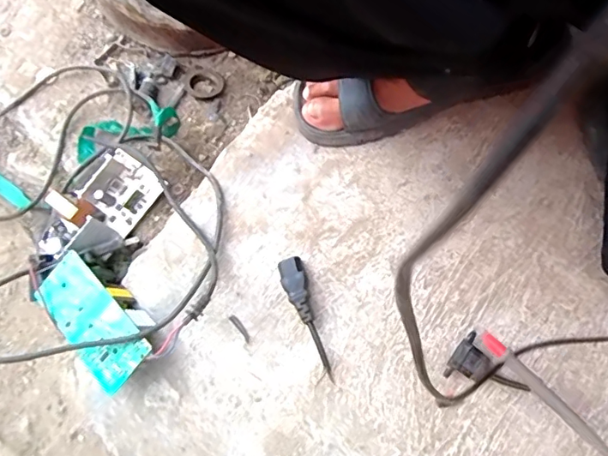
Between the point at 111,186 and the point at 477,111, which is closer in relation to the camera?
the point at 477,111

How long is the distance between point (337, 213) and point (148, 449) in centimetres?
29.4

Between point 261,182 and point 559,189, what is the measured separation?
29.7cm

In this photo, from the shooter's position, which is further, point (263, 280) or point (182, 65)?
point (182, 65)

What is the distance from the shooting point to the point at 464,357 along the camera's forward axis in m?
0.442

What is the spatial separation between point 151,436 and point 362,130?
0.366 meters

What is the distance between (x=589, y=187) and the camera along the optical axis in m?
0.482

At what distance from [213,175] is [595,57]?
0.410m

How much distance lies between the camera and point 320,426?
0.470 meters

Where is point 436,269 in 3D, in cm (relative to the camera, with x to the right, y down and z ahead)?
(12.5, 3.9, 48.1)

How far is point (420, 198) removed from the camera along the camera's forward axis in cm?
49.9

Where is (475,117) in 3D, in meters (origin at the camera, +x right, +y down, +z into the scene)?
(0.173, -0.111, 0.510)

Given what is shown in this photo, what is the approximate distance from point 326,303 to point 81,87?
1.454ft

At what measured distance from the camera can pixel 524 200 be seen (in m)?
0.486

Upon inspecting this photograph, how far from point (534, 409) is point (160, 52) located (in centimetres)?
60.6

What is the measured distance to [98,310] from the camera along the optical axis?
0.513 metres

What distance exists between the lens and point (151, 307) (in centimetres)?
53.5

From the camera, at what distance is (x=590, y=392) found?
44.1 cm

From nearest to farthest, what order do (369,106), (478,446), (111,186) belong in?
(478,446)
(369,106)
(111,186)

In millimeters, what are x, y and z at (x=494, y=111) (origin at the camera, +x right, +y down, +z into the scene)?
(191, -117, 507)

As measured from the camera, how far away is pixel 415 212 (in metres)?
0.496

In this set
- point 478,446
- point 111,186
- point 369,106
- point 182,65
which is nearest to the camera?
point 478,446

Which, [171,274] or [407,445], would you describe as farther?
[171,274]
